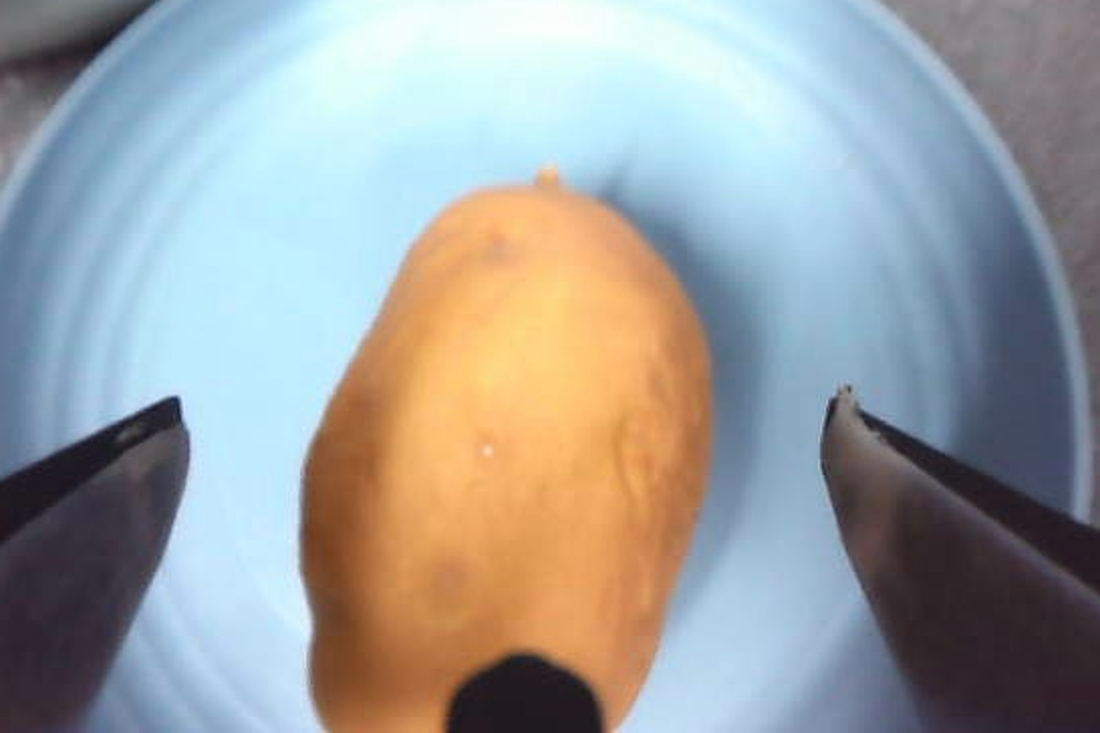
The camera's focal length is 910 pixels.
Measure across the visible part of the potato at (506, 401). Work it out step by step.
True span ≈ 7.1 cm
Opposite edges: (506, 186), (506, 657)
Span in the image = 657 - 186 = 471 px
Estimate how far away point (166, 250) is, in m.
0.194
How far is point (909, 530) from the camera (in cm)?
11.0
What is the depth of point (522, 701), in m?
0.111
